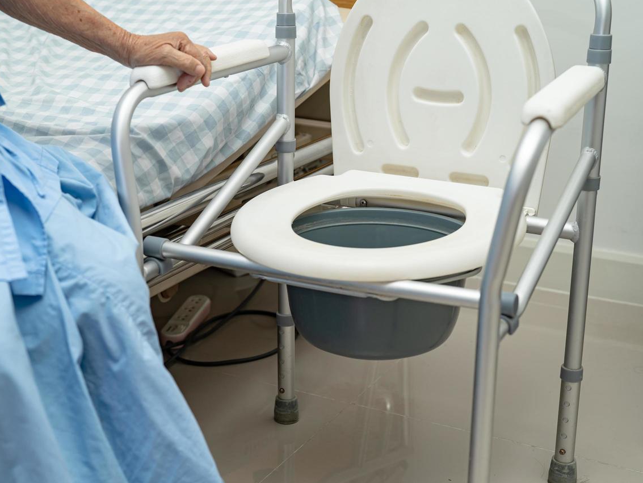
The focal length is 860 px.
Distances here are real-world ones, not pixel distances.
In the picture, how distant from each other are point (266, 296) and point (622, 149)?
931 mm

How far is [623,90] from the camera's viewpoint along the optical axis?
79.0 inches

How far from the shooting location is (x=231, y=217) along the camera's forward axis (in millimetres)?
1482

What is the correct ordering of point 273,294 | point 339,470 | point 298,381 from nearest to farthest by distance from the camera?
1. point 339,470
2. point 298,381
3. point 273,294

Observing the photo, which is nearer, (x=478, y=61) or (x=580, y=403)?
(x=478, y=61)

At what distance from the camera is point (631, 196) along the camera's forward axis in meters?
2.07

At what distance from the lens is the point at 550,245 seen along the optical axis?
1085 mm

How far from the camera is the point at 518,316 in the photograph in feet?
3.29

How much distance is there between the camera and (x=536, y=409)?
5.52ft

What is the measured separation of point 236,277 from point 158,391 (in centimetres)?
139

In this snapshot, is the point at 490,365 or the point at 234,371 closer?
the point at 490,365

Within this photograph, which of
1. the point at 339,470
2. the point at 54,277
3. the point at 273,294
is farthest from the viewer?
the point at 273,294

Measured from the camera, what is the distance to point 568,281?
2178mm

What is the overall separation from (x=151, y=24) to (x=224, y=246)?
0.59 metres

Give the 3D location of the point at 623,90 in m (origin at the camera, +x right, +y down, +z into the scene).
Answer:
(0.70, -0.35, 2.01)

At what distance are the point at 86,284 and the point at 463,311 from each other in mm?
1378

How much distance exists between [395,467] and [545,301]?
825mm

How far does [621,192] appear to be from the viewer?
81.8 inches

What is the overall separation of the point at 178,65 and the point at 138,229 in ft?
0.73

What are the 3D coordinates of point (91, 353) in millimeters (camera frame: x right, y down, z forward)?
(-248, 120, 913)

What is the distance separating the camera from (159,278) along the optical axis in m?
1.44

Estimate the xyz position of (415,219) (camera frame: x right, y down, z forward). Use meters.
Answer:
(0.15, -0.04, 1.38)

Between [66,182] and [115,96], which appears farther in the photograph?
[115,96]
